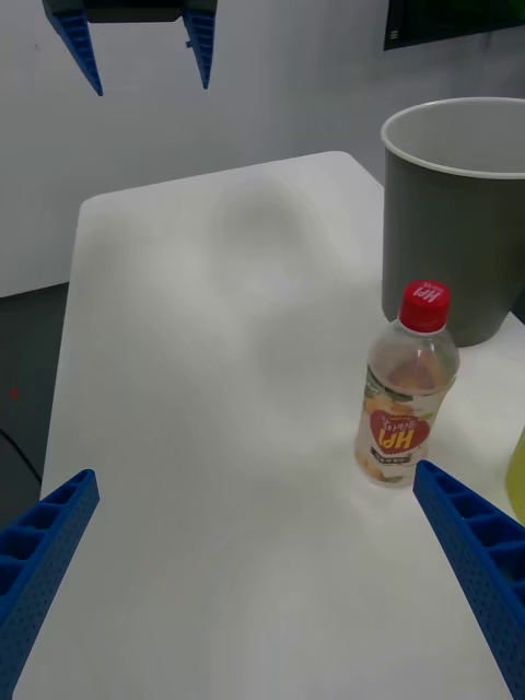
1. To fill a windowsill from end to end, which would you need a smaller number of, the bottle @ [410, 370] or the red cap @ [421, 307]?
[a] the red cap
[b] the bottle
b
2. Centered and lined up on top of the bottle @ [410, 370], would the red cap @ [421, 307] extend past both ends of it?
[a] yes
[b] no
b
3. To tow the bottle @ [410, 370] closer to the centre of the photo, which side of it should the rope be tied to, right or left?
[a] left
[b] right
a
